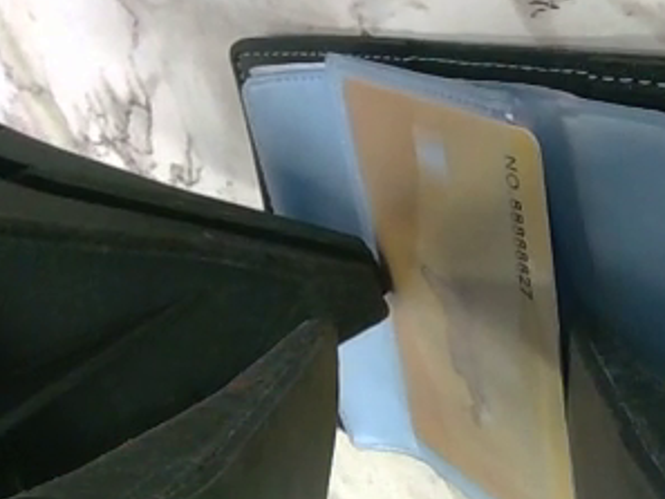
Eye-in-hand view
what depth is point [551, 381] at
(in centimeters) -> 14.6 cm
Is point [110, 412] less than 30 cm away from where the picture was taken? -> yes
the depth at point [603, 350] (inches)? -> 4.7 in
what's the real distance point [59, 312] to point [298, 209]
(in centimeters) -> 5.7 cm
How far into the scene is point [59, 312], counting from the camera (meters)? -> 0.160 m
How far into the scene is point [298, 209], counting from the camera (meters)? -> 0.197 m
